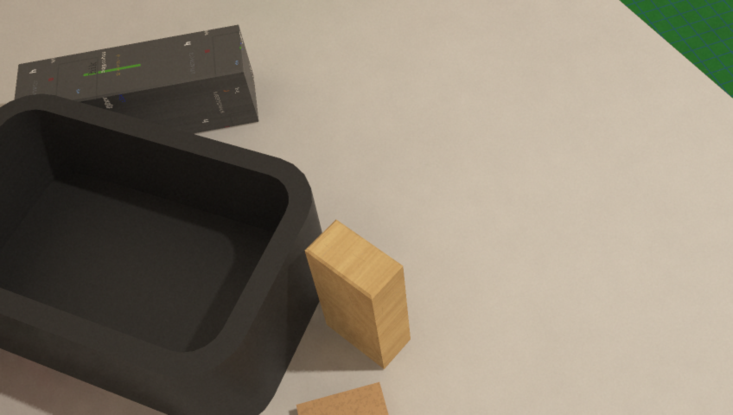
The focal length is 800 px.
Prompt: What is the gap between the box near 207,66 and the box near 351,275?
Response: Roughly 10 cm.

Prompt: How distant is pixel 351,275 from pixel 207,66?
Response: Roughly 13 cm.

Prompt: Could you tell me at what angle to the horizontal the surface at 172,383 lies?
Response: Roughly 90°.

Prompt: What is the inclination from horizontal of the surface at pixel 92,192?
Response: Roughly 0°.

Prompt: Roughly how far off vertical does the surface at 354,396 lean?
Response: Roughly 90°.

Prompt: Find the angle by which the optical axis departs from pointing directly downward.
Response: Roughly 34°.

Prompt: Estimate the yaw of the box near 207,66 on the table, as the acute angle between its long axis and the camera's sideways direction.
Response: Roughly 9°.

